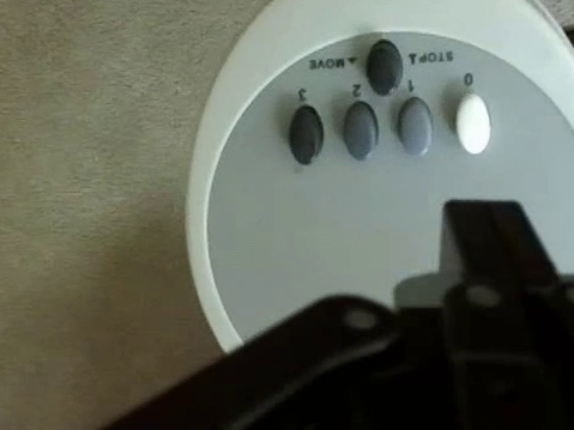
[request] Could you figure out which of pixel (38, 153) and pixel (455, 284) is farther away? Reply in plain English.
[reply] Pixel (38, 153), by depth.
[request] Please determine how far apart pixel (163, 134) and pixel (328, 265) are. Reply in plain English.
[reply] ~0.818 m
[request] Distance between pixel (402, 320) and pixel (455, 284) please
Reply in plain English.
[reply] That's roughly 0.011 m.
